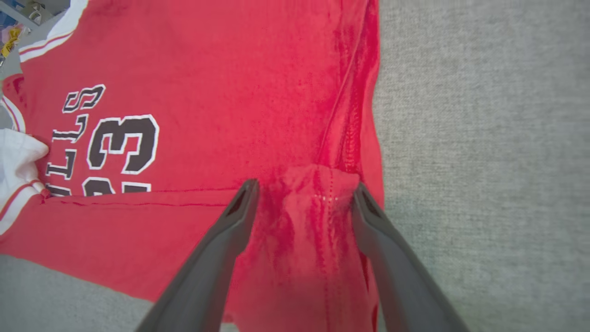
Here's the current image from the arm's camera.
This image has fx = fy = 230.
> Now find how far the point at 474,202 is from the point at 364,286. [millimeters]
The distance is about 57 mm.
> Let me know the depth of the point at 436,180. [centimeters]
Its depth is about 9.7 cm.
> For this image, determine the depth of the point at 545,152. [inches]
The camera is 3.3 in from the point at 545,152.
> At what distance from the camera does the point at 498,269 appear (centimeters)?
8.5 cm from the camera.
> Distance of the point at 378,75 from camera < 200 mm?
yes
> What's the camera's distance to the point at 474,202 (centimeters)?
That's 9.1 cm.
